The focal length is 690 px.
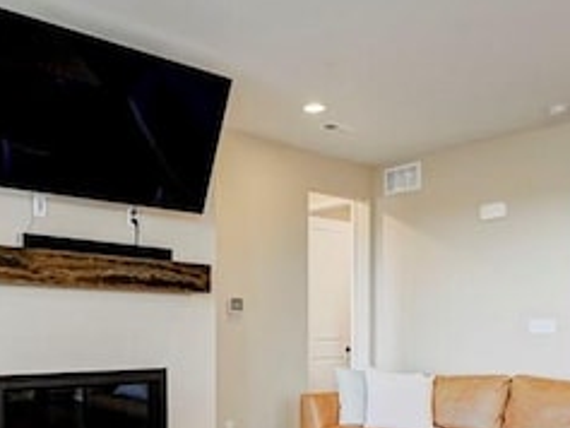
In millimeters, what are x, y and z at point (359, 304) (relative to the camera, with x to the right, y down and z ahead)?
(656, 847, 6367)

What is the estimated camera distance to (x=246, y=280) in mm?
5244

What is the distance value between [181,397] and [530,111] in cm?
312

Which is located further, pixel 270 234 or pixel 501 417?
pixel 270 234

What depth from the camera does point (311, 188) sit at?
5936mm

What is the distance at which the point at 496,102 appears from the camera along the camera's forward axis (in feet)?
16.3

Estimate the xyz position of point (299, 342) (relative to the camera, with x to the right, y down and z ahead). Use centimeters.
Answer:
(10, 106, 560)

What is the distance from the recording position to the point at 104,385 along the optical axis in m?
3.76

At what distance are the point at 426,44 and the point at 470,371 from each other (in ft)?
9.46

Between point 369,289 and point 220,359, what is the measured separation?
1.87 metres

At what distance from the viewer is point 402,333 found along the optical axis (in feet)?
20.3

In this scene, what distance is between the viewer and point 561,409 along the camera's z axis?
4.04m

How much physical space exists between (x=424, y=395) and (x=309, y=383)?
1677mm

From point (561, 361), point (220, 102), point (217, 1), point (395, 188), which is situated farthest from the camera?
point (395, 188)

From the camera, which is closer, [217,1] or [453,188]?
[217,1]

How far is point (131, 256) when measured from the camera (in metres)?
3.91

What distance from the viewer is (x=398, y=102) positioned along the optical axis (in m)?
4.90

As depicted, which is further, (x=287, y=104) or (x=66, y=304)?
(x=287, y=104)

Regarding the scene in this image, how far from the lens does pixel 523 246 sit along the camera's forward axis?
18.3 feet

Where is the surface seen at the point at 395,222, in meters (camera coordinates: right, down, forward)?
(0.96, 0.11, 6.41)

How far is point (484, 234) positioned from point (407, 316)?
3.17ft

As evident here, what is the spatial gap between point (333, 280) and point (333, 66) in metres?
3.09

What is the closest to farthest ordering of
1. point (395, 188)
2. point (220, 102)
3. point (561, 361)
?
point (220, 102), point (561, 361), point (395, 188)
